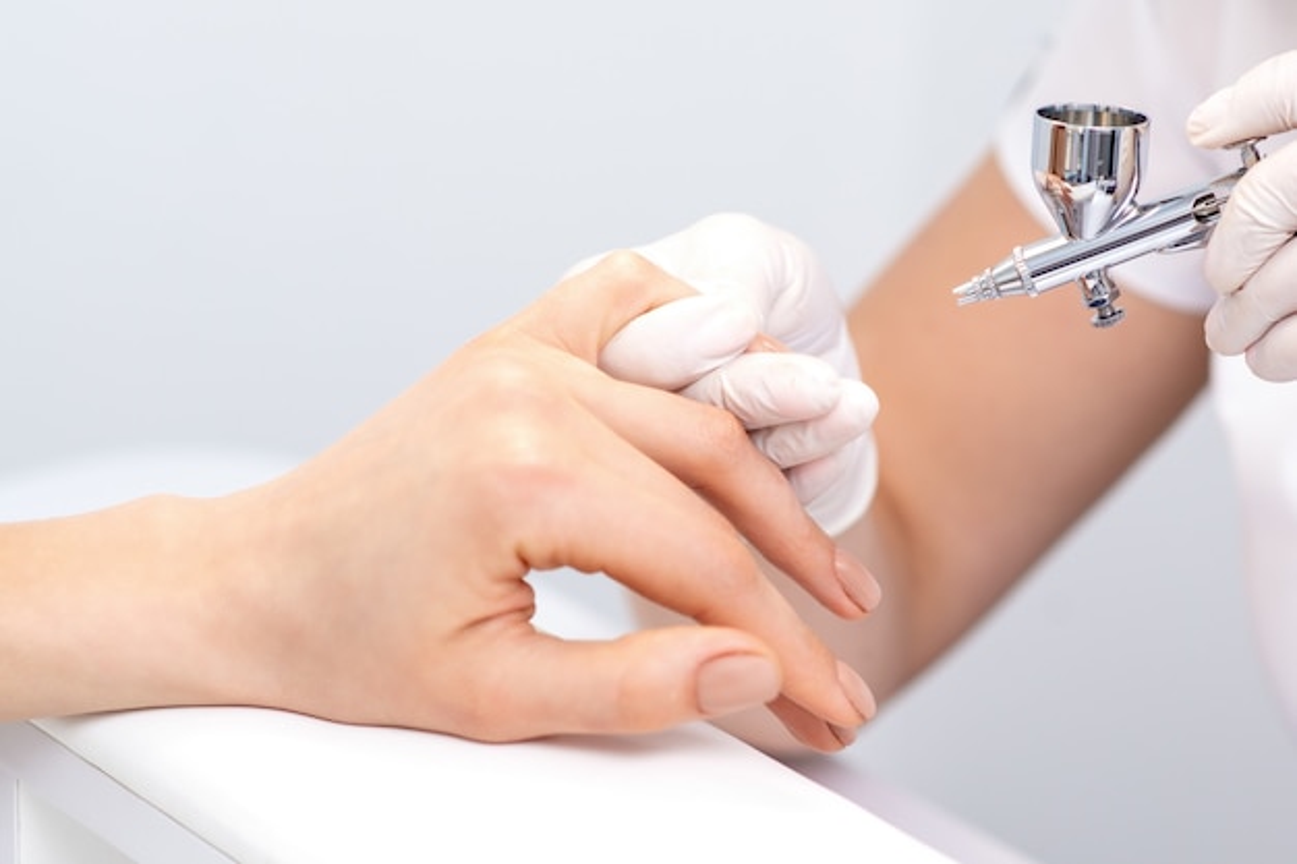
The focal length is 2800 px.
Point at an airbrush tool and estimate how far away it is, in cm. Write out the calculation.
Location: (1099, 208)
Endpoints: (960, 303), (1258, 139)
Span in the image = √((1258 − 960)² + (303 − 139)²) = 340 px
True span ≈ 9.0 cm
Depth = focal length × true span / span in the image = 2800 × 9.0 / 340 = 74.1 cm
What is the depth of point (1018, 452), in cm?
107.6
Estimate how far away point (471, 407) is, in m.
0.73
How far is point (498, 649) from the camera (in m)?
0.72
